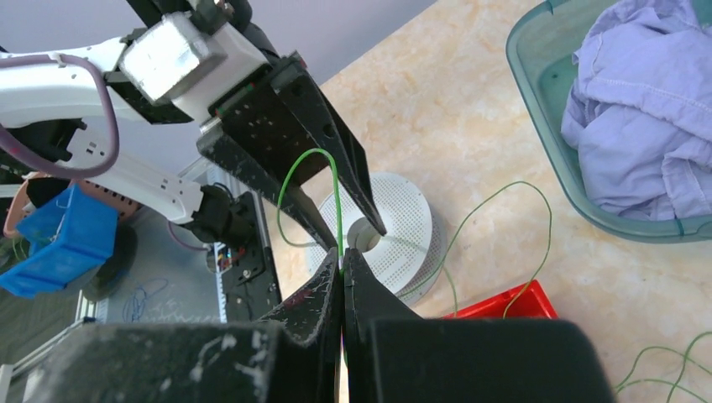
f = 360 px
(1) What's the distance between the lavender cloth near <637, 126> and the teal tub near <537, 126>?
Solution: 9.9 cm
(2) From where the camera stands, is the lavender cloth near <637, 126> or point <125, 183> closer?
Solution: the lavender cloth near <637, 126>
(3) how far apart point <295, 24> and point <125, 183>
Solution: 46.7 cm
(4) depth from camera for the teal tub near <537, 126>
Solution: 43.9 cm
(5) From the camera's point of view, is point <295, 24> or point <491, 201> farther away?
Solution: point <295, 24>
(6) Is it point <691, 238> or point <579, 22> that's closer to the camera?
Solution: point <691, 238>
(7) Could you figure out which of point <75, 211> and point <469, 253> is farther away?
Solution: point <75, 211>
